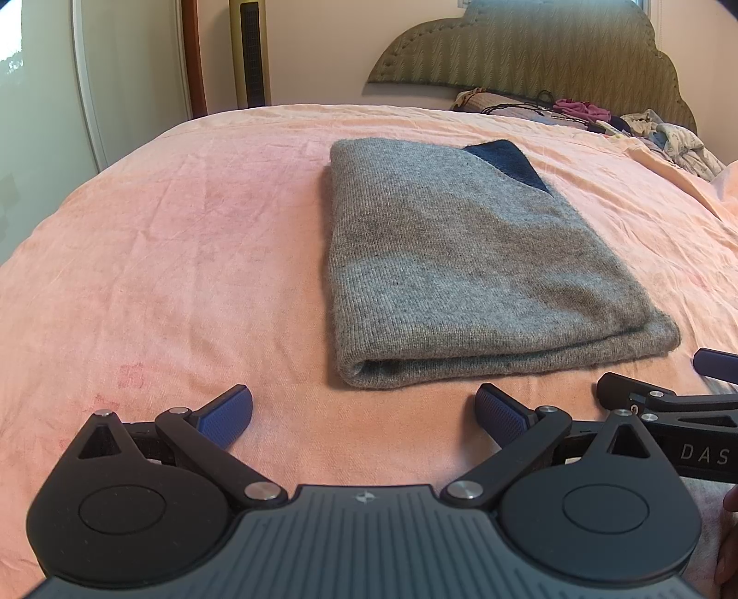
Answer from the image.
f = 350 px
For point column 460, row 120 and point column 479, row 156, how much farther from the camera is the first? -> 29.7 cm
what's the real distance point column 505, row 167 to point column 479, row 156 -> 2.8 cm
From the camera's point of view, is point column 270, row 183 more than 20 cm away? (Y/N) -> Y
